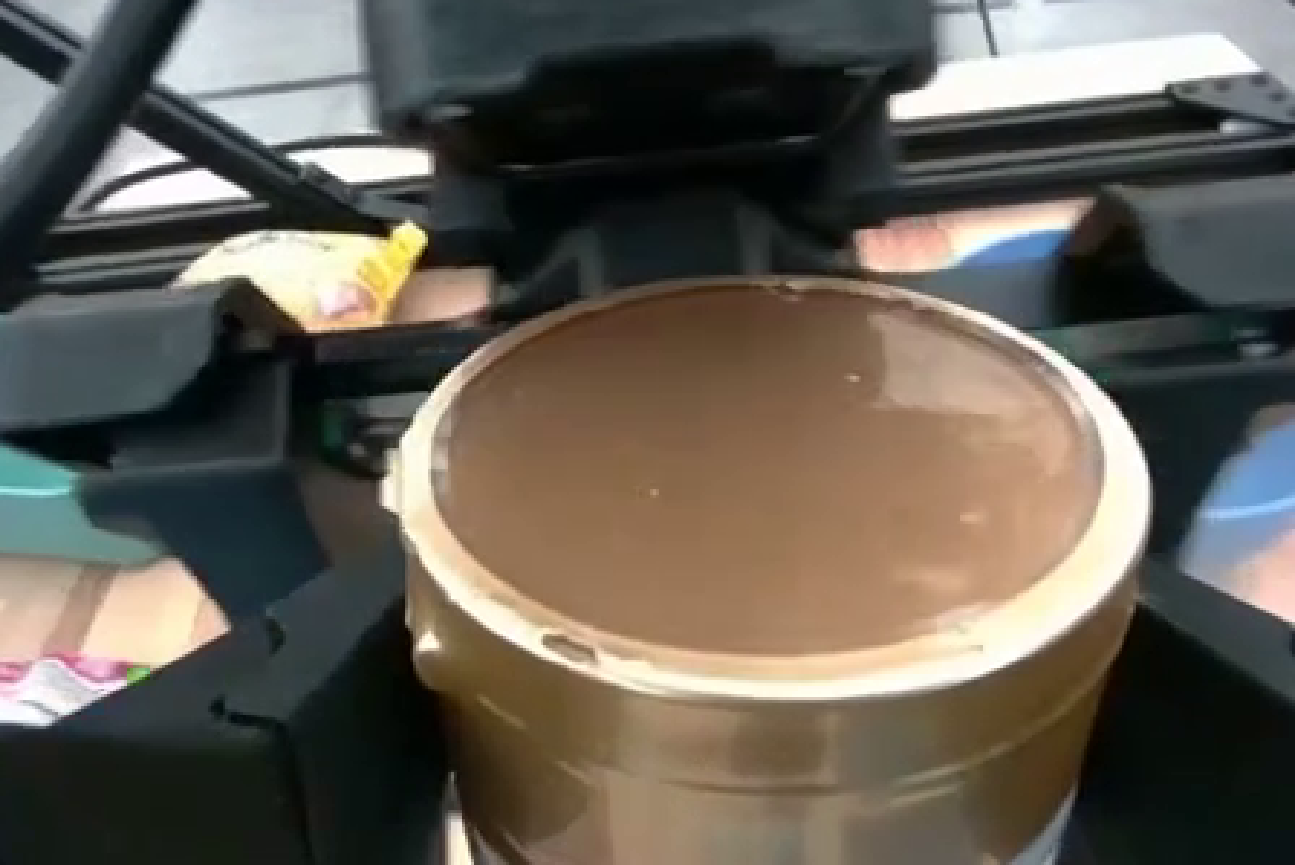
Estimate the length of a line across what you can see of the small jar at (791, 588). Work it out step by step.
Real span ≈ 5.2 cm
Opposite edges: (409, 588), (1134, 588)
Span in the image = 1134 - 409 = 725 px
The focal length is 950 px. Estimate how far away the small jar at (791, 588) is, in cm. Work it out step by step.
Distance from the camera = focal length × real span / span in the image = 950 × 5.2 / 725 = 6.8 cm
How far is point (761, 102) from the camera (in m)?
0.099
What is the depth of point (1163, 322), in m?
0.111
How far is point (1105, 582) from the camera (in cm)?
6.4
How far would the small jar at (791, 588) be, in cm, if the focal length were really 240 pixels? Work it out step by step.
Distance from the camera = focal length × real span / span in the image = 240 × 5.2 / 725 = 1.7 cm
